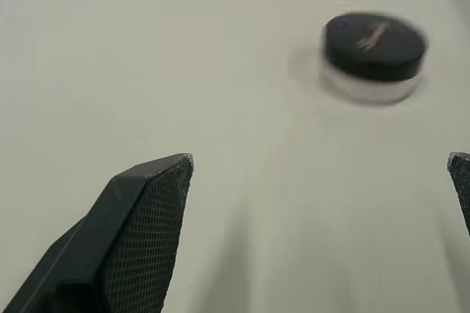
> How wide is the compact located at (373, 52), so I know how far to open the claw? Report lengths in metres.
0.049 metres
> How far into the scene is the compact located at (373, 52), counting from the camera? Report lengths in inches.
7.4 inches
